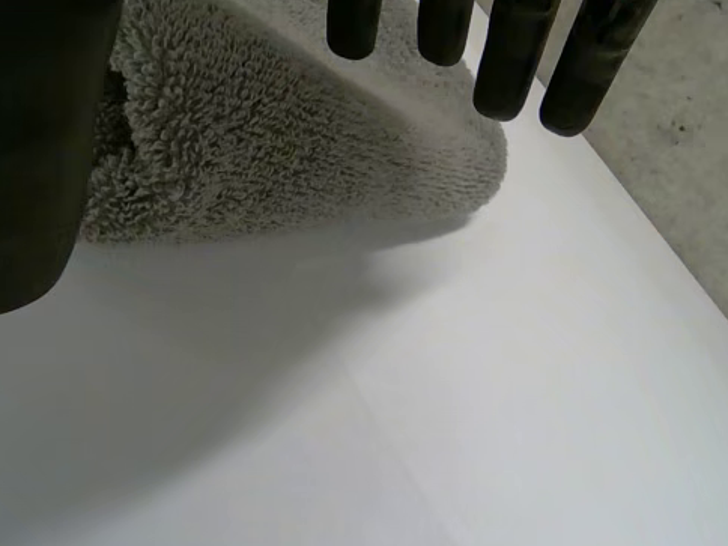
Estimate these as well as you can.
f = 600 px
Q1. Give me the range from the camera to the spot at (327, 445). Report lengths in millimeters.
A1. 163 mm

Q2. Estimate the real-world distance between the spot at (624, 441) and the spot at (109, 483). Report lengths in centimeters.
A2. 23.6 cm

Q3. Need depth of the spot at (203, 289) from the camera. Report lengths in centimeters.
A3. 16.4 cm

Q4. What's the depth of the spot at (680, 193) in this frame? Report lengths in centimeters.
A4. 60.7 cm

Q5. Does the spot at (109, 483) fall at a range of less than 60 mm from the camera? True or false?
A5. false

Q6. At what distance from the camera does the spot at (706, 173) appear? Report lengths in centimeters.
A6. 59.1 cm

